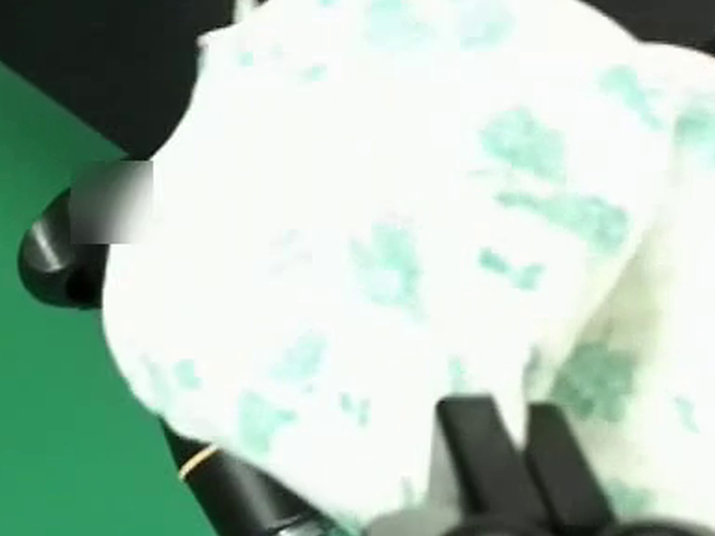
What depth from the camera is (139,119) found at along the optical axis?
622 mm

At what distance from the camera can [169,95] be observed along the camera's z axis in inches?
24.01

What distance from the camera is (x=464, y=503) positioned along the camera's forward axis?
14.5 centimetres

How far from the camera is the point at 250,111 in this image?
0.20 metres

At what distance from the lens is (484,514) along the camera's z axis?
0.14 metres

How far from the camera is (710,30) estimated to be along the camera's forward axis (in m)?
0.51

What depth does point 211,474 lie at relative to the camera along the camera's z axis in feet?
1.21

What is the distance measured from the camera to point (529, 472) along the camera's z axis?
0.15 meters

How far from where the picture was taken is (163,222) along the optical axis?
0.20 meters
